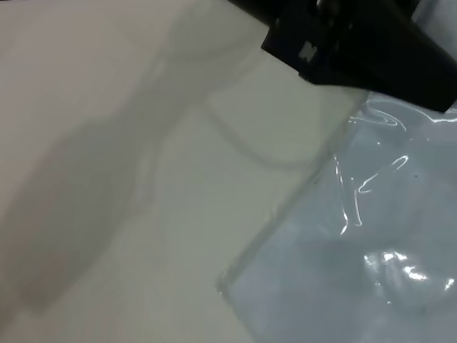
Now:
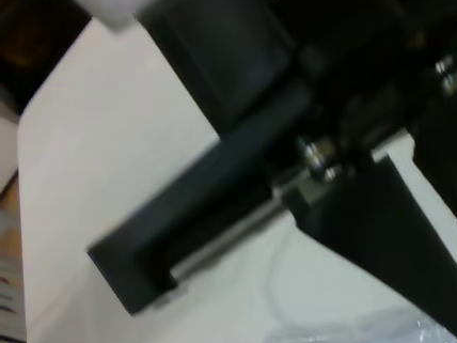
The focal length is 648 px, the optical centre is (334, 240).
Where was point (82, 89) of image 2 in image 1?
out of view
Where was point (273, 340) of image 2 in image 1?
[219, 300]
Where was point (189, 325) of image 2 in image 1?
[136, 303]
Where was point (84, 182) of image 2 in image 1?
out of view
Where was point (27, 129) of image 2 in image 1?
out of view
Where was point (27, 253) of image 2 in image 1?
out of view
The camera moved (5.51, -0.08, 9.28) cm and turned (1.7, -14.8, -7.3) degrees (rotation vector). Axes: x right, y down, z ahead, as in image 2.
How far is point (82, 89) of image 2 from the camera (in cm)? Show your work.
In image 1: out of view, so can't triangulate
Depth by eye ≈ 55.4 cm
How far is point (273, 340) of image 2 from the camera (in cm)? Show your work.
In image 1: (219, 300)
Lens distortion: small
Without the rotation = (219, 300) rotated by (-1.7, 14.8, 7.3) degrees = (379, 314)
Shift in x = 379 − 273 = 106 px
Pixels from centre = 379 − 334 = 45 px
Depth = (focal length × move right − pixels from centre × move ahead) / shift = (648 × 5.51 − 45 × 9.28) / 106 = (3570.48 − 417.6) / 106 = 3152.88 / 106 = 29.7 cm
